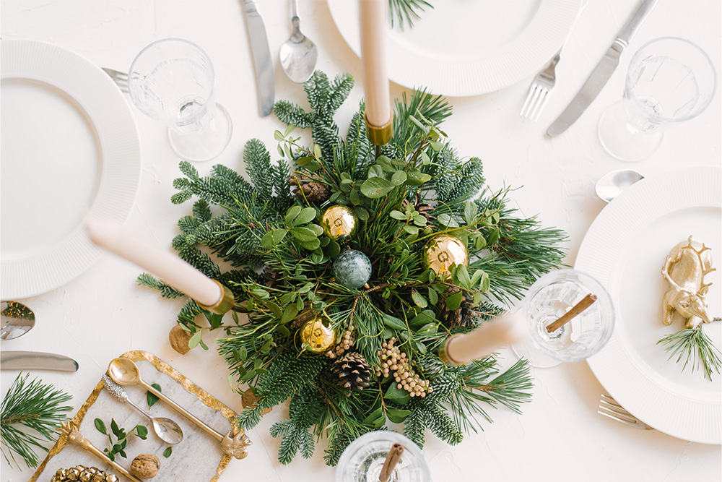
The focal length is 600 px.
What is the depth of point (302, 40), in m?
0.678
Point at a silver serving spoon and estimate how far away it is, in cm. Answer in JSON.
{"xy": [159, 423], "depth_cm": 63.8}
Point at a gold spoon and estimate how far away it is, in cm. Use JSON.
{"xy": [133, 377], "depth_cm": 64.5}
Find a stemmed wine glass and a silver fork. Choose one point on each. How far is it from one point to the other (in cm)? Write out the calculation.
Stemmed wine glass: pixel (658, 96), depth ≈ 68.0 cm
Silver fork: pixel (540, 91), depth ≈ 67.9 cm
Gap across the image ≈ 13.3 cm
Depth gap = 68.0 - 67.9 = 0.1 cm
Distance = √(gap across the image² + depth gap²) = √(13.3² + 0.1²) = 13.3 cm
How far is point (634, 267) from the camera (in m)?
0.653
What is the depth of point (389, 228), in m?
0.576
